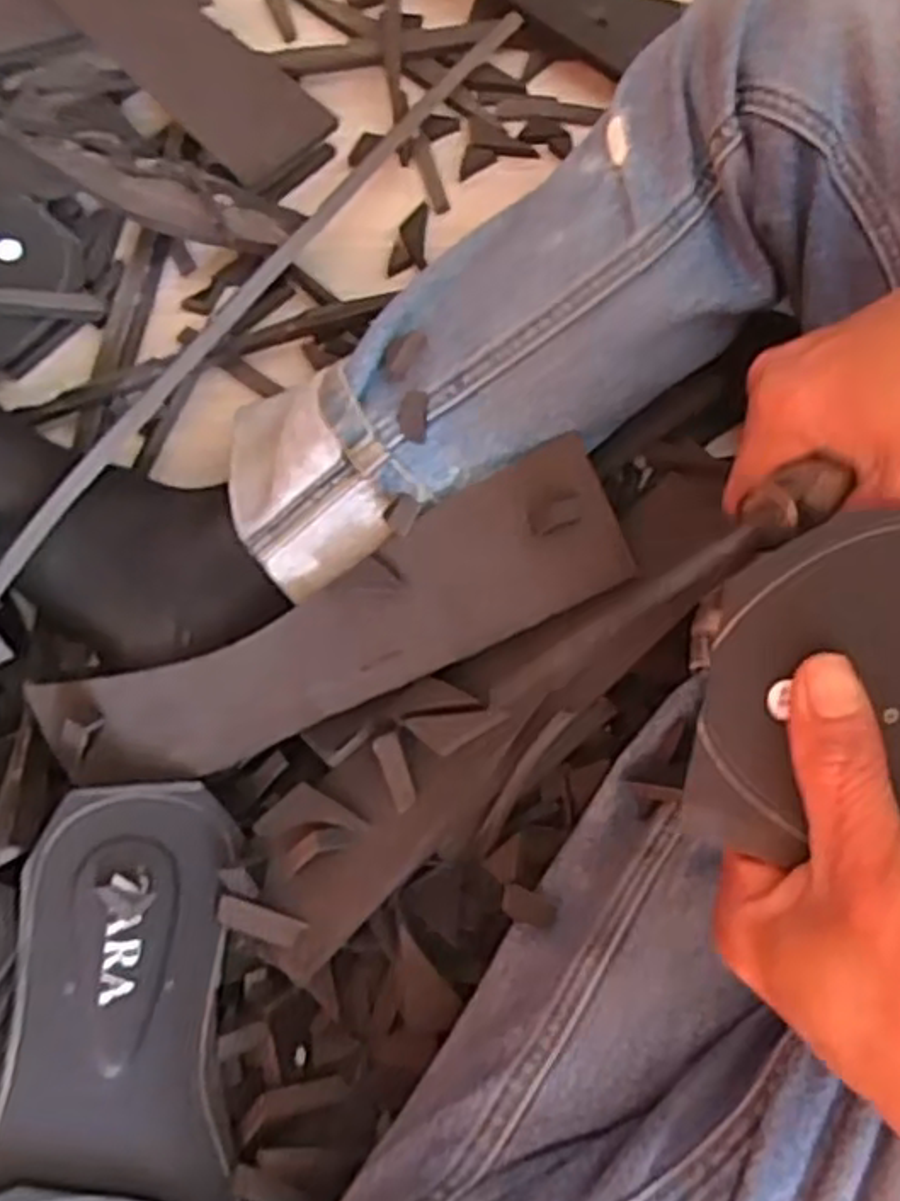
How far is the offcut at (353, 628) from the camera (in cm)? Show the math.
Edges: (56, 760), (608, 501)
Real size ≈ 26.5 cm
Apparent size = √((608 − 56)² + (760 − 501)²) = 610 px
Focal length ≈ 980 px
Distance = focal length × real size / apparent size = 980 × 26.5 / 610 = 42.6 cm
